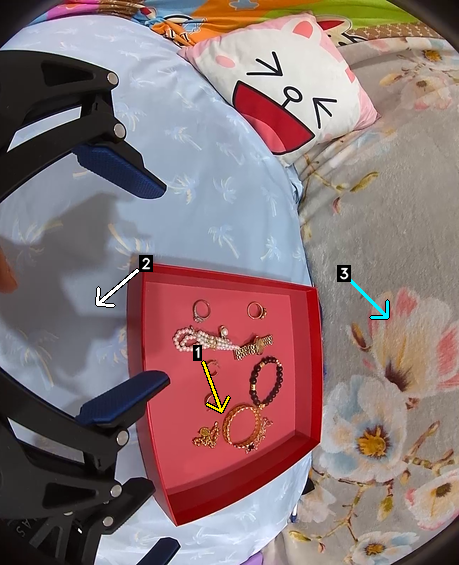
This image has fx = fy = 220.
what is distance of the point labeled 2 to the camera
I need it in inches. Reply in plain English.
The point labeled 2 lies at roughly 5.9 inches from the camera.

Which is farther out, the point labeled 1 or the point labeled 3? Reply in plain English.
Of the point labeled 1 and the point labeled 3, the camera is farther from the point labeled 3.

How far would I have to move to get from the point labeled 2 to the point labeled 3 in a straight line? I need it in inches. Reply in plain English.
The direct distance between the point labeled 2 and the point labeled 3 works out to 15.1 inches.

